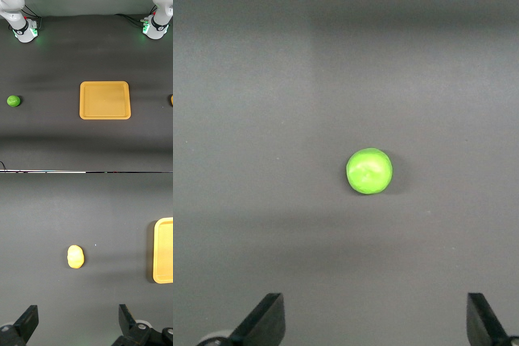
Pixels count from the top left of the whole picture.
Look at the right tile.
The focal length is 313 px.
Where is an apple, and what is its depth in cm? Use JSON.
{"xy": [369, 171], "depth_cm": 49.6}
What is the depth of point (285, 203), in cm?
58.0
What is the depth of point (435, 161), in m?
0.565
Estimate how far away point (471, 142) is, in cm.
55.8
